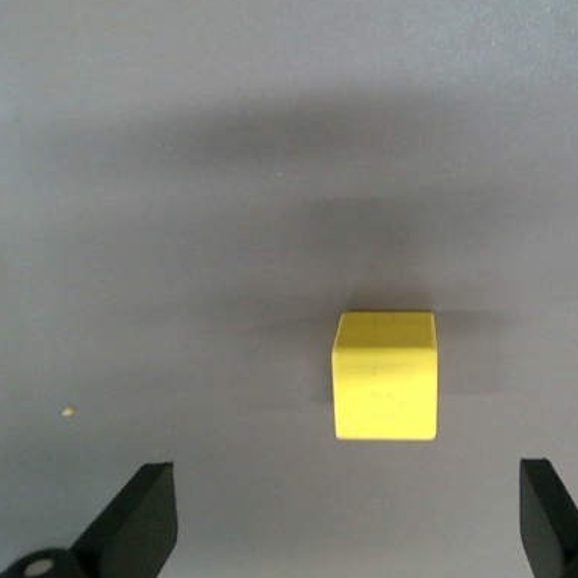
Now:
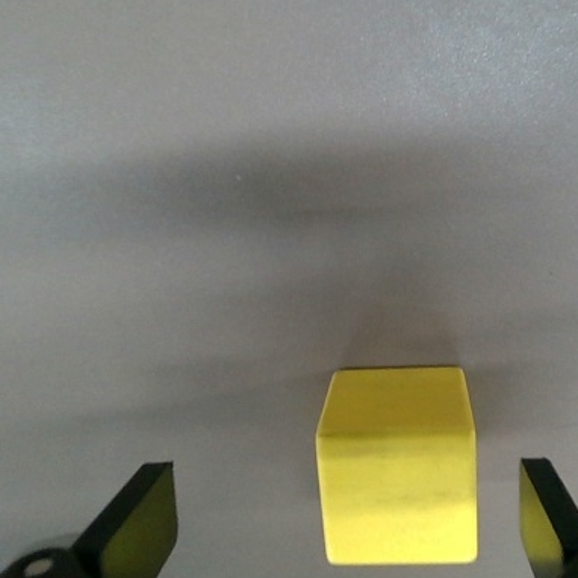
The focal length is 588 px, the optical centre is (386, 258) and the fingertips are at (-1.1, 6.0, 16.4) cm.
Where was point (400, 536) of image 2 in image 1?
[385, 420]
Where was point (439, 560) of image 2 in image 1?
[411, 437]
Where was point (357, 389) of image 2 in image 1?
[358, 324]
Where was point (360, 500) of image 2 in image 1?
[360, 396]
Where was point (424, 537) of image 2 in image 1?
[401, 422]
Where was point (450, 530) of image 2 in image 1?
[418, 417]
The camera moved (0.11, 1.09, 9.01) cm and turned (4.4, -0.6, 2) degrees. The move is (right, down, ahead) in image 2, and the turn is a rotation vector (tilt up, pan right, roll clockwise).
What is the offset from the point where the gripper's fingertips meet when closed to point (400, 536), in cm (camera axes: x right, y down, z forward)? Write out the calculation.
Match in image 1: (385, 420)
Lens distortion: small
Without the rotation = (385, 420) rotated by (-4.4, 0.6, -2) degrees = (398, 470)
Parallax in y = 470 - 536 = -66 px
Pixels from centre = 470 - 258 = 212 px
Depth = (focal length * move down - pixels from centre * move ahead) / parallax = (588 * 1.09 - 212 * 9.01) / (-66) = (640.92 - 1910.12) / (-66) = -1269.2 / (-66) = 19.2 cm
Right of the camera = (x - centre x) * depth / focal length = (400 - 386) * 19.2 / 588 = 0.5 cm
Down from the camera = (y - centre y) * depth / focal length = (536 - 258) * 19.2 / 588 = 9.1 cm
Offset = (right, down, depth) - fingertips = (0.5, 9.1, 19.2) - (-1.1, 6.0, 16.4) = (1.6, 3.1, 2.8) cm
Would closing now pinch that exact spot? no
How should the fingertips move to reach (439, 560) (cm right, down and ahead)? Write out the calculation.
Match in image 1: (411, 437)
Lens distortion: small
Without the rotation = (411, 437) rotated by (-4.4, 0.6, -2) degrees = (425, 487)
Parallax in y = 487 - 560 = -73 px
Pixels from centre = 487 - 258 = 229 px
Depth = (focal length * move down - pixels from centre * move ahead) / parallax = (588 * 1.09 - 229 * 9.01) / (-73) = (640.92 - 2063.29) / (-73) = -1422.37 / (-73) = 19.5 cm
Right of the camera = (x - centre x) * depth / focal length = (439 - 386) * 19.5 / 588 = 1.8 cm
Down from the camera = (y - centre y) * depth / focal length = (560 - 258) * 19.5 / 588 = 10.0 cm
Offset = (right, down, depth) - fingertips = (1.8, 10.0, 19.5) - (-1.1, 6.0, 16.4) = (2.9, 4.0, 3.1) cm
Would closing now pinch that exact spot? no
